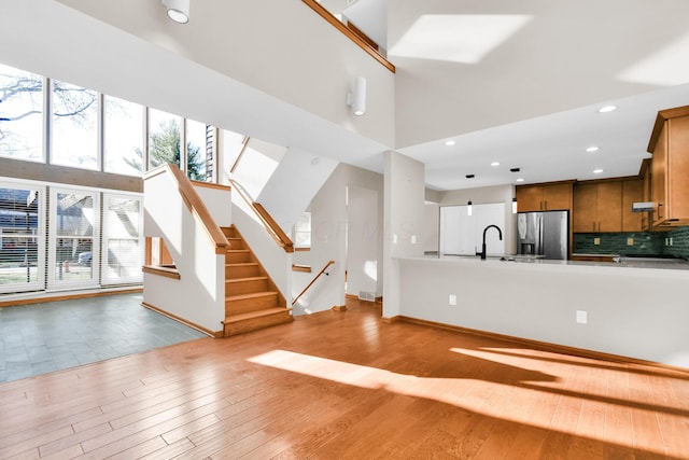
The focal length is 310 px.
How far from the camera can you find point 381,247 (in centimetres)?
606

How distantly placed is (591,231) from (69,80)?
7.90 metres

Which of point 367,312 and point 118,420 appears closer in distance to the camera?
point 118,420

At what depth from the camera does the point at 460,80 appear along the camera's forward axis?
3770mm

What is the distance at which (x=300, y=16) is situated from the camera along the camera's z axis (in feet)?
10.2

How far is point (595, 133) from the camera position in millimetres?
3639

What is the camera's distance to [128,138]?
712 centimetres

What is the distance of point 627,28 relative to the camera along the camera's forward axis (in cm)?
278

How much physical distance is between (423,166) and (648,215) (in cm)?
344

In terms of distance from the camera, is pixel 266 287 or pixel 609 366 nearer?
pixel 609 366

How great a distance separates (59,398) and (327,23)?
4.18 m

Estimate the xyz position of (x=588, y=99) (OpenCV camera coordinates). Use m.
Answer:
(2.33, -1.24, 2.95)

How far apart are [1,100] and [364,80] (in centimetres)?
682

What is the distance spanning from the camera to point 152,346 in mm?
3402

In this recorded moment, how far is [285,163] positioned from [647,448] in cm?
452

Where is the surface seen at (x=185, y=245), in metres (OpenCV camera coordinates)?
(-2.16, 0.21, 4.21)

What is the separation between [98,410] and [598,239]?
7.91 m

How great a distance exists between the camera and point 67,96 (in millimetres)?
6324

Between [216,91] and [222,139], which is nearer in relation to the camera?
[216,91]

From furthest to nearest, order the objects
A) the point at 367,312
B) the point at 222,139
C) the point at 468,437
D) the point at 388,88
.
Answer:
1. the point at 222,139
2. the point at 367,312
3. the point at 388,88
4. the point at 468,437

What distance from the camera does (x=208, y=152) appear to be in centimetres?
869

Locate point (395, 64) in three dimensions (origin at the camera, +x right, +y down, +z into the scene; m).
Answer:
(0.73, -2.37, 4.42)

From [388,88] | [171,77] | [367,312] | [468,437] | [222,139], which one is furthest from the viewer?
[222,139]
